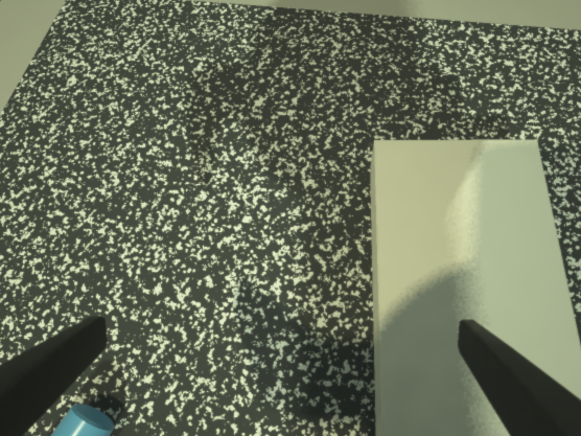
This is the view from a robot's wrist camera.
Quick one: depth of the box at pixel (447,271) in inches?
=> 6.2 inches
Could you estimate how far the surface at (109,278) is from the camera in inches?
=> 7.9 inches
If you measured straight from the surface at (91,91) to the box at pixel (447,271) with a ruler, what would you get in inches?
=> 8.7 inches
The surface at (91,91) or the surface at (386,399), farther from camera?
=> the surface at (91,91)
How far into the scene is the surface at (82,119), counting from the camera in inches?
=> 9.6 inches
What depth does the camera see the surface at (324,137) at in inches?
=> 8.7 inches
